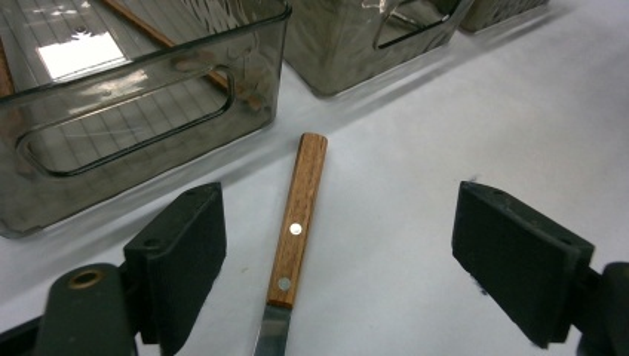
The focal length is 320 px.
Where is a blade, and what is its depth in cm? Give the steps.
Position in the image: (276, 319)
Edges: (260, 329), (286, 335)
Span in pixels = √((286 - 260)² + (335 - 329)²) = 27 px
Real span ≈ 1.2 cm
Distance from the camera = focal length × real span / span in pixels = 320 × 1.2 / 27 = 14.2 cm
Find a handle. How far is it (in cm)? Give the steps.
Position in the image: (313, 144)
Edges: (279, 306), (315, 133)
Span in pixels = √((315 - 279)² + (306 - 133)²) = 177 px
Real span ≈ 9.8 cm
Distance from the camera = focal length × real span / span in pixels = 320 × 9.8 / 177 = 17.7 cm
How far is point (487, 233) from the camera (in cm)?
8.3
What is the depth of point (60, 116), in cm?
11.3
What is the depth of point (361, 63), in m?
0.214
